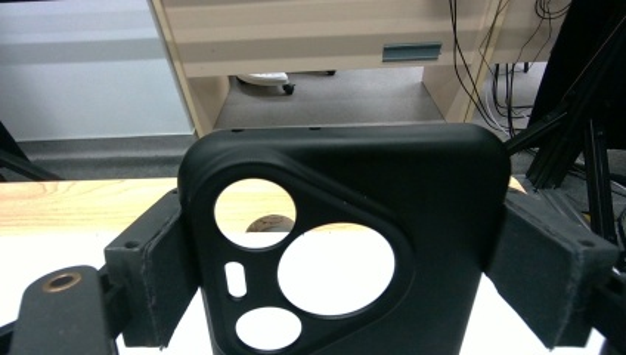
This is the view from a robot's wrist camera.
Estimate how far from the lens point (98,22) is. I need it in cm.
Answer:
around 112.2 centimetres
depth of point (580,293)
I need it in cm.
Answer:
around 6.2 centimetres
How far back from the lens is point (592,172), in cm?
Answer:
around 96.6 centimetres
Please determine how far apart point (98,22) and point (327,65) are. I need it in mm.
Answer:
around 831 millimetres
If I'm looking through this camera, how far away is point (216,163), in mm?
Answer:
around 71 millimetres
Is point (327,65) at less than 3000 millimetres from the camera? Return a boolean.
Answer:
true
